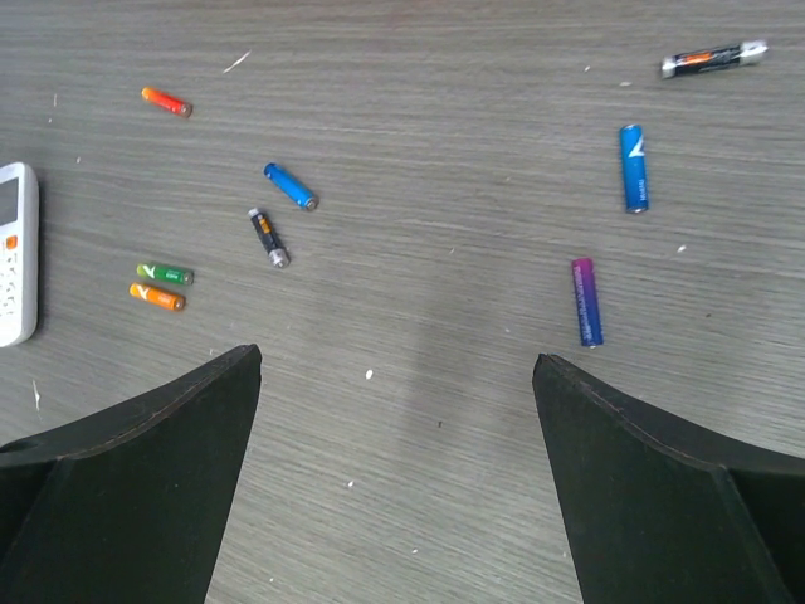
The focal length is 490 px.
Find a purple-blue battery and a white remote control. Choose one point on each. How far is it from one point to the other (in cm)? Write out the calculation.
Purple-blue battery: pixel (582, 267), depth: about 23.8 cm
White remote control: pixel (18, 179), depth: about 37.7 cm
Offset in the image plane: about 39.3 cm
Depth offset = 37.7 - 23.8 = 13.9 cm
Total distance = sqrt(offset in the image plane^2 + depth offset^2) = sqrt(39.3^2 + 13.9^2) = 41.7 cm
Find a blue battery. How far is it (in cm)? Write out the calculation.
Location: (635, 183)
Edges: (630, 125), (637, 211)
Size in the image = sqrt((637 - 630)^2 + (211 - 125)^2) = 86 px
True size: about 4.3 cm
Depth = focal length * true size / size in the image = 490 * 4.3 / 86 = 24.5 cm
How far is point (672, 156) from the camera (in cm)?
23.8
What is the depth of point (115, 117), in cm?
37.7
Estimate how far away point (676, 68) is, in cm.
23.4
